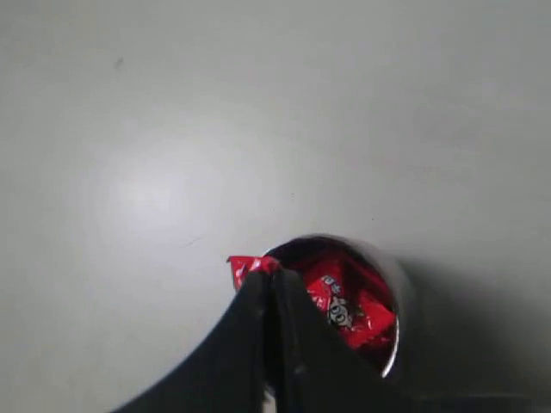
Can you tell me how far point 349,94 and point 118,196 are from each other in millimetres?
189

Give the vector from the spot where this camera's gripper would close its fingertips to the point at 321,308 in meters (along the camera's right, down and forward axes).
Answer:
(0.020, 0.018, 0.054)

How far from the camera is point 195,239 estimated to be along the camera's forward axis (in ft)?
0.95

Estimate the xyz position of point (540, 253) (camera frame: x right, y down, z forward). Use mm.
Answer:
(129, 32, 207)

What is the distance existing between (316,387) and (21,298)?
1.146 feet

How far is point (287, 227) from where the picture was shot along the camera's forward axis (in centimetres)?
26.3

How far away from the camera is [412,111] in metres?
0.25

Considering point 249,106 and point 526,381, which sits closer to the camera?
point 526,381

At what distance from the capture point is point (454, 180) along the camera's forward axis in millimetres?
231

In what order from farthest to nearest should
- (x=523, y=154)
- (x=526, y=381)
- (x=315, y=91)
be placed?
(x=315, y=91), (x=523, y=154), (x=526, y=381)

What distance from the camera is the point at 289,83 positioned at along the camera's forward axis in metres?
0.29

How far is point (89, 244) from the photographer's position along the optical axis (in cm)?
32.5

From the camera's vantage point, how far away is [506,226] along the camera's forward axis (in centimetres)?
21.6

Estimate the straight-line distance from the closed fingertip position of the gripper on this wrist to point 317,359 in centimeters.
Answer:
4.7

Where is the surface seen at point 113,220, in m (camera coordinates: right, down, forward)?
(-0.121, 0.025, 0.322)

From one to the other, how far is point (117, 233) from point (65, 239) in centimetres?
5.3

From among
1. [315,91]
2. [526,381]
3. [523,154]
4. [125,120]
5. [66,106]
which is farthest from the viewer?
[66,106]

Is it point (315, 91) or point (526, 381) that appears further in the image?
point (315, 91)

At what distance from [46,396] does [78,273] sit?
8.8 cm

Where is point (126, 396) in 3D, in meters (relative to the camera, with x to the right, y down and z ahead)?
(-0.096, 0.136, 0.279)

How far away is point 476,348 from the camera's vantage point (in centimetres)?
20.8

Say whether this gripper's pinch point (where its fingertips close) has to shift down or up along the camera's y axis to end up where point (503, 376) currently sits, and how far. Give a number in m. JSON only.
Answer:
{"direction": "down", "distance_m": 0.056}

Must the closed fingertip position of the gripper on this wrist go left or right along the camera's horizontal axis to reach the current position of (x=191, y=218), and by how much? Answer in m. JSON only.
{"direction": "left", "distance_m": 0.056}

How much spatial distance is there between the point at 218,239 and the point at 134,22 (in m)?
0.22

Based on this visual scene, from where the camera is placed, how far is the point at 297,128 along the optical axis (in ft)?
0.91

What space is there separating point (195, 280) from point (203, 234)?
0.03m

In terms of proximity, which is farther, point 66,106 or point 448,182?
point 66,106
